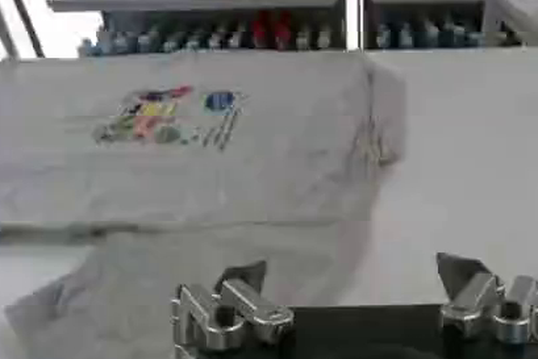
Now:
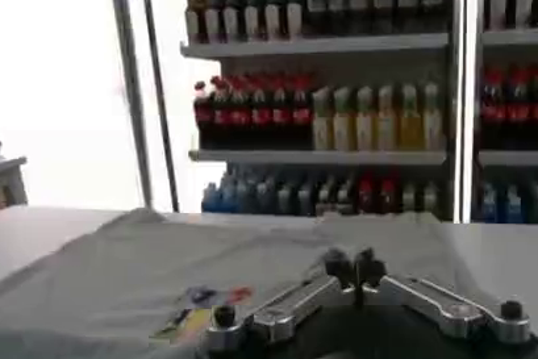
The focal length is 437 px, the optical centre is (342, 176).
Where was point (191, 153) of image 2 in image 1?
[50, 2]
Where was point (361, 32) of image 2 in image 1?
out of view
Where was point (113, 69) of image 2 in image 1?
out of view
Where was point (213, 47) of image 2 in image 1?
out of view
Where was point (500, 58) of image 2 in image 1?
out of view
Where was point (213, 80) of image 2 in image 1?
out of view
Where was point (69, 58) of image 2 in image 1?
out of view
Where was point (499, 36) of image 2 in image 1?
out of view
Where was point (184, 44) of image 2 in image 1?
out of view
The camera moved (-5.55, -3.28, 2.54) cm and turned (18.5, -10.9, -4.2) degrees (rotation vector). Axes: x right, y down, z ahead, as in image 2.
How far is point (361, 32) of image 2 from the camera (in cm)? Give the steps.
Same point in image 1: out of view, so can't triangulate
Depth ≈ 140.6 cm
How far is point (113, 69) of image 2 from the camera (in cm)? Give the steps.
Same point in image 1: out of view, so can't triangulate
Depth ≈ 224.3 cm
